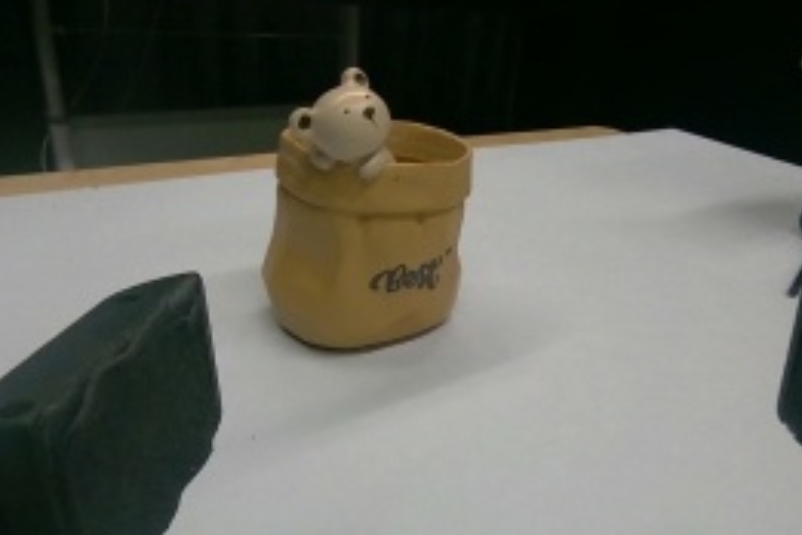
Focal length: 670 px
The span of the cup from edge to edge is 7.2cm.
The camera is separated from the cup by 25.0cm.
